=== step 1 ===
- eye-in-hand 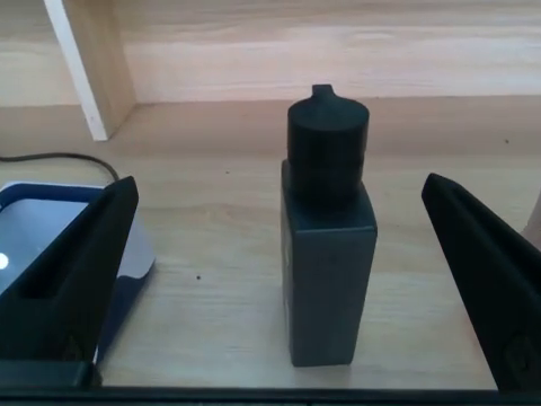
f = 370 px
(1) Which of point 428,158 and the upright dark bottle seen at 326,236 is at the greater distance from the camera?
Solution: Point 428,158
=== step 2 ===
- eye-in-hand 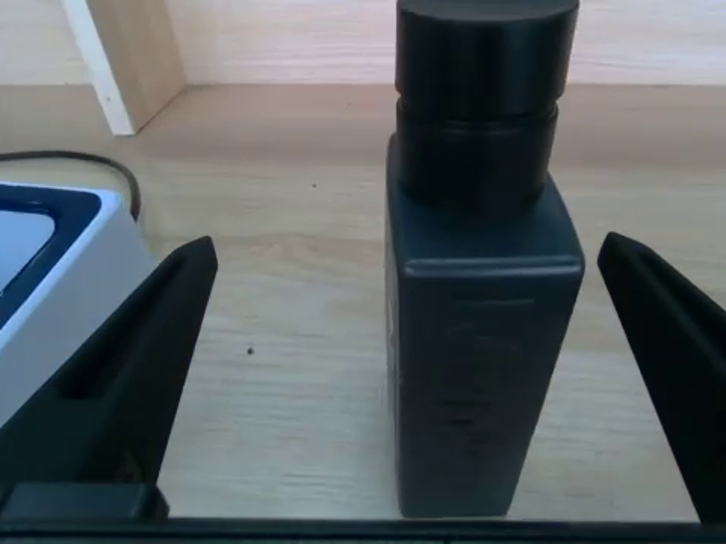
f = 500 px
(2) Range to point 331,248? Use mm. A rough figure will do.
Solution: 247 millimetres
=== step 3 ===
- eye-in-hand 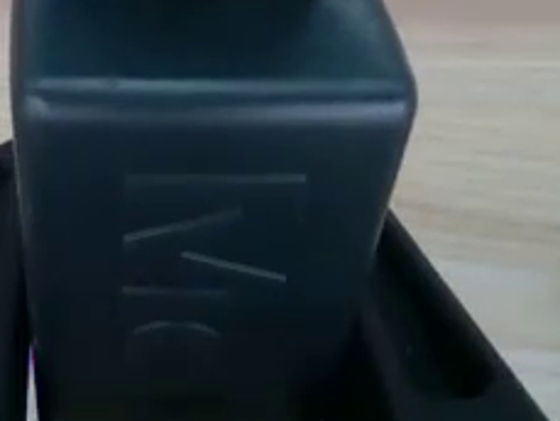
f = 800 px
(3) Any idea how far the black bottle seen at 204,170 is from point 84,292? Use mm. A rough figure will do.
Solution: 18 millimetres
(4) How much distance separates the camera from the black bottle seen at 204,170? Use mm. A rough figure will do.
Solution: 69 millimetres
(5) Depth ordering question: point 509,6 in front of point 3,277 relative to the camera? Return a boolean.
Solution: False
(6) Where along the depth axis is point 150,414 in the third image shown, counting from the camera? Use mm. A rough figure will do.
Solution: 90 millimetres
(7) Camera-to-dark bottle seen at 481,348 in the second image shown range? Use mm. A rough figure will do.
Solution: 93 millimetres
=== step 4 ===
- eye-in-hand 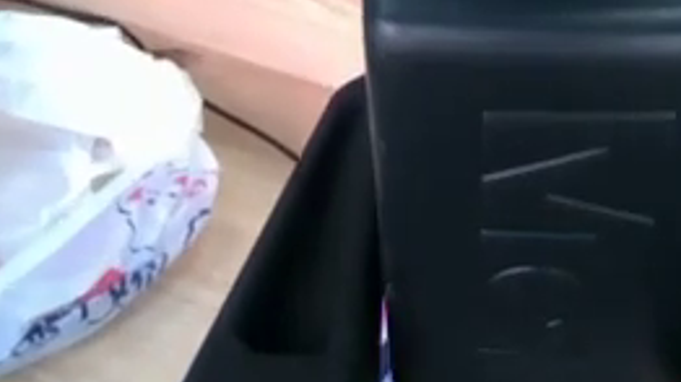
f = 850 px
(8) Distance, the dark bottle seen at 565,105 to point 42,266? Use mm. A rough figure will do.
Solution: 364 millimetres
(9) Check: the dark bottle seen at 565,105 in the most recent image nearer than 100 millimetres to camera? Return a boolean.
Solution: True
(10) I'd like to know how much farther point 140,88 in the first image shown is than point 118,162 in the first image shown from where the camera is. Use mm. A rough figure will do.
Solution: 107 millimetres
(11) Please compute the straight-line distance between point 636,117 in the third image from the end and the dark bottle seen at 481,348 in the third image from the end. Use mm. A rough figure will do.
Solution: 319 millimetres
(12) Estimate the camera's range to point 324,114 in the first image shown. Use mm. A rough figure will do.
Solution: 131 millimetres
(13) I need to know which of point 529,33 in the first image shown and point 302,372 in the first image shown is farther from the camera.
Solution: Point 529,33 in the first image shown
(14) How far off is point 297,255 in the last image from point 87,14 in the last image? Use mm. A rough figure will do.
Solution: 802 millimetres
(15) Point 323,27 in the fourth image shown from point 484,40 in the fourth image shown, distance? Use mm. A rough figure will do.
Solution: 644 millimetres
